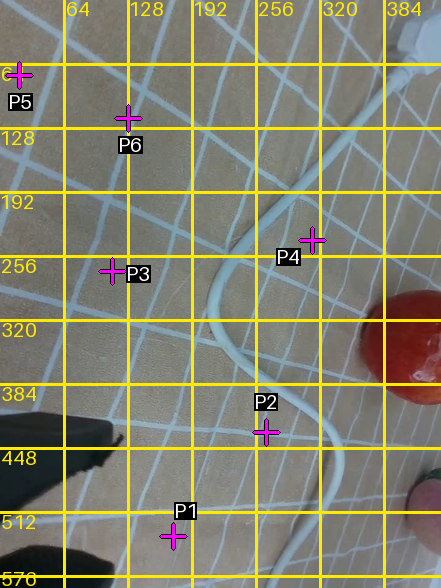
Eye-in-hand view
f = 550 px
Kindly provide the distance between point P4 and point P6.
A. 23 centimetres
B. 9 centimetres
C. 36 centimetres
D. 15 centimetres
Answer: D. 15 centimetres
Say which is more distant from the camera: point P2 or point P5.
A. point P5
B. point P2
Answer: B. point P2
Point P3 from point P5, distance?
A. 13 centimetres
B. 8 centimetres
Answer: B. 8 centimetres
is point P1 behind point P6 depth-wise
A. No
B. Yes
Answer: B. Yes
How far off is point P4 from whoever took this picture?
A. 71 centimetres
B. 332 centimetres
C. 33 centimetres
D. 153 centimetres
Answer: C. 33 centimetres
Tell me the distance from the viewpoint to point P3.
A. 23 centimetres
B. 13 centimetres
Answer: A. 23 centimetres
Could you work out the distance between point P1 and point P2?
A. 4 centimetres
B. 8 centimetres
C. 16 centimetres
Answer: B. 8 centimetres
